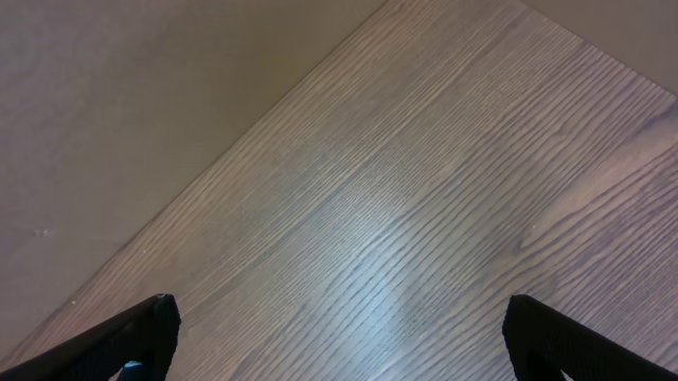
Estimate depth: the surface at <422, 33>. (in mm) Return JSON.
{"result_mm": 496}

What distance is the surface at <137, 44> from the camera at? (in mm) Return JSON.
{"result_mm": 322}

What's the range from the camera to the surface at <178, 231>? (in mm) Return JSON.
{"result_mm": 516}

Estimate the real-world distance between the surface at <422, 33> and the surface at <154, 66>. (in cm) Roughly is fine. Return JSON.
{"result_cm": 36}

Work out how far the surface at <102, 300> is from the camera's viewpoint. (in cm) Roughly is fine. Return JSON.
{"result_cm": 52}

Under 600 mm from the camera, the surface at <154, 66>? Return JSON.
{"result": true}

